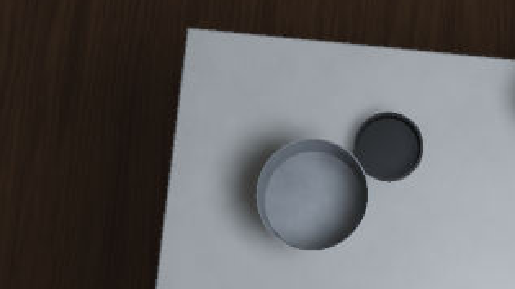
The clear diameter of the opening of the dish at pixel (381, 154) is 6.5 centimeters.
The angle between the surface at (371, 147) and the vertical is 90°.
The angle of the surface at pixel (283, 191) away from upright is 90°.
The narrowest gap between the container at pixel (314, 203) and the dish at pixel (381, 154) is 0.6 centimeters.
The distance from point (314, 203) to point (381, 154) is 8.6 centimeters.
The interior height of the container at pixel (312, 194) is 7.6 centimeters.
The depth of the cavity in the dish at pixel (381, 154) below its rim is 1.5 centimeters.
